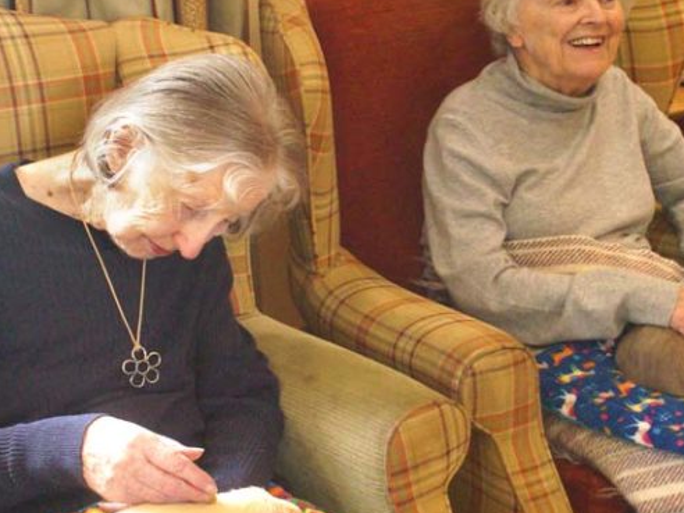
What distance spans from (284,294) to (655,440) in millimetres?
884

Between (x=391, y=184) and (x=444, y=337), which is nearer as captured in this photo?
(x=444, y=337)

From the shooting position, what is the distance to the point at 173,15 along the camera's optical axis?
188 centimetres

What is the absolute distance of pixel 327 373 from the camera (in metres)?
1.60

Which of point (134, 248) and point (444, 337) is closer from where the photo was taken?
point (134, 248)

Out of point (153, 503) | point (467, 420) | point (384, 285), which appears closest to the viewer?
point (153, 503)

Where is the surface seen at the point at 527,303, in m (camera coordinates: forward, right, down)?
(1.81, 0.30, 0.08)

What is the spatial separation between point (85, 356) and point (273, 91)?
41cm

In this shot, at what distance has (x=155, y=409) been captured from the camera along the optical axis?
1.49 metres

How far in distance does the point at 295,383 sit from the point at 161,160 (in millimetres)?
444

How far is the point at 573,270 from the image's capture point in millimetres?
1869

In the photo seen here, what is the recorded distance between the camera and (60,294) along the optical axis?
4.70 ft

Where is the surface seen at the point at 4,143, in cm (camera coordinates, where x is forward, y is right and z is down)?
(160, -47, -16)

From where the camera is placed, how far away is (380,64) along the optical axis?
2.02 m

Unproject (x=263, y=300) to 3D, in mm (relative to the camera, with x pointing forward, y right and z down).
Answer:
(2269, -156, 88)

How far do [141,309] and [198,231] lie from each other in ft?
0.65

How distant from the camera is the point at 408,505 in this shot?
148 centimetres

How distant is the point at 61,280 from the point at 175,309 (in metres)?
0.17

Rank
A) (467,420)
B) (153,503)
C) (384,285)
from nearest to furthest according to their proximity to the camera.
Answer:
(153,503) < (467,420) < (384,285)

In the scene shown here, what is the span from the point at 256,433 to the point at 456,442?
266mm

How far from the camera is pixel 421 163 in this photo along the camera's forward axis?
6.80 ft

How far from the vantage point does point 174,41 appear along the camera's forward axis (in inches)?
68.8

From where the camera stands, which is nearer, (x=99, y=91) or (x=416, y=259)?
(x=99, y=91)
